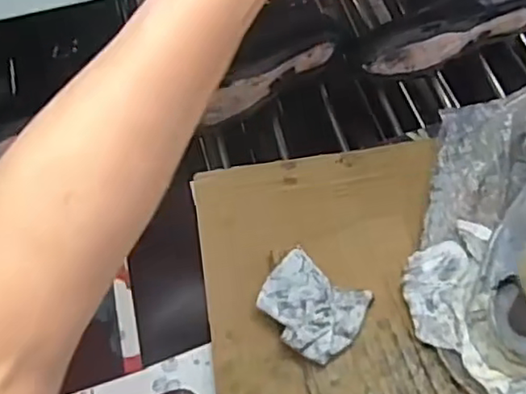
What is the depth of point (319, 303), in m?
0.480
